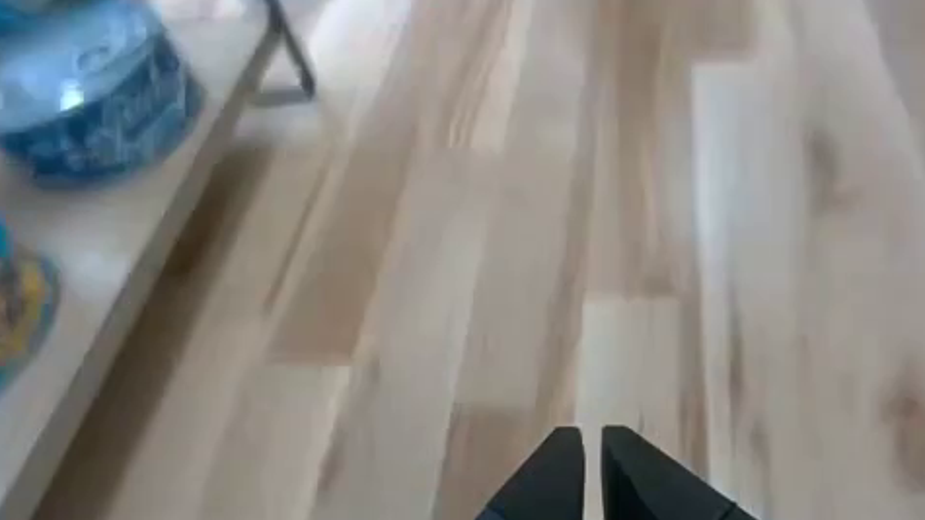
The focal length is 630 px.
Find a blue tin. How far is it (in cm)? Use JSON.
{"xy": [82, 96], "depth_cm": 23.6}
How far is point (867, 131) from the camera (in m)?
0.267
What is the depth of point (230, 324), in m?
0.265
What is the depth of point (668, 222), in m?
0.257
